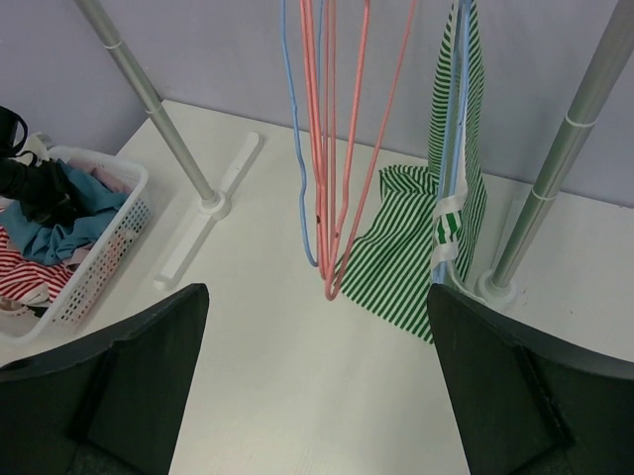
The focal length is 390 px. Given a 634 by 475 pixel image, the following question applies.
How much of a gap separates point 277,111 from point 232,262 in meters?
0.339

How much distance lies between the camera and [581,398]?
0.204 feet

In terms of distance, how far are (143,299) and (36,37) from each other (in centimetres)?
51.8

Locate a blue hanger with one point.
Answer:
(463, 99)

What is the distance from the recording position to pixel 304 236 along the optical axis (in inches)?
26.50

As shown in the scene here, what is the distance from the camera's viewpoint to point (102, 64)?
2.711 feet

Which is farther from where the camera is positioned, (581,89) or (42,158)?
(42,158)

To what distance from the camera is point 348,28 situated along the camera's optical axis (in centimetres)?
57.3

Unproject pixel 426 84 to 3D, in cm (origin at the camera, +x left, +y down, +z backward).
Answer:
(-16.3, -24.3, -59.7)

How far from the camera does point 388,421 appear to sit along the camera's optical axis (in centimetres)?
52.1

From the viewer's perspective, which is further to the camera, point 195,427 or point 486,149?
point 486,149

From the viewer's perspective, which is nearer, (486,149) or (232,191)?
(486,149)

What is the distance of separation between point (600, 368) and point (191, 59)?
874 millimetres

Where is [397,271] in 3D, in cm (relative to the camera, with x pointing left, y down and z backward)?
(-12.3, 4.8, -62.3)

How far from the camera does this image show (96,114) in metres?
0.850

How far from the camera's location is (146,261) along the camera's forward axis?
71.3 centimetres

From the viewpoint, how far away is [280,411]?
0.549 m

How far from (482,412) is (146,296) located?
675 millimetres
